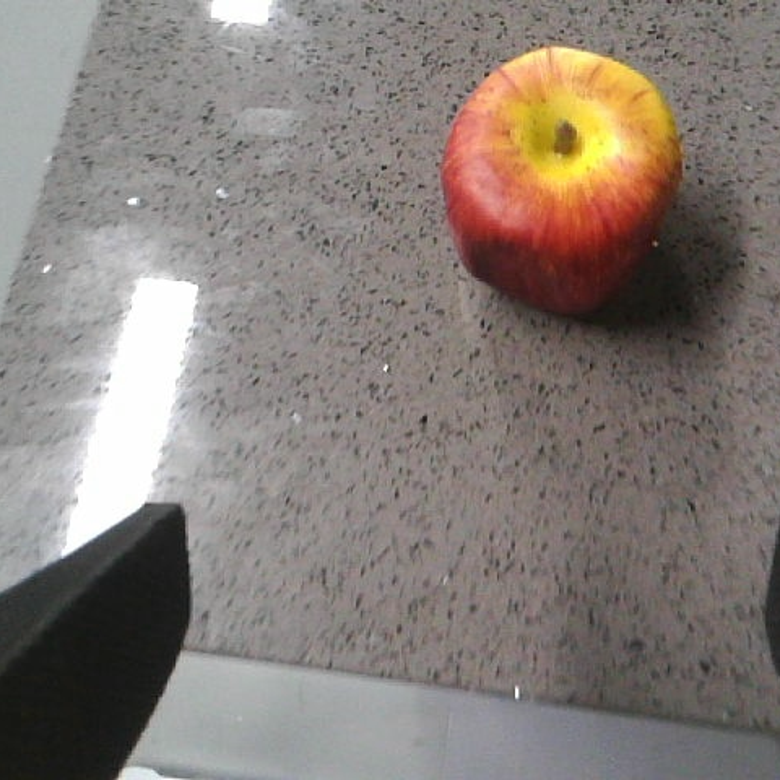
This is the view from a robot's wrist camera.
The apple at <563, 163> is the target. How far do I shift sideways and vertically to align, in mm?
right 21 mm, up 43 mm
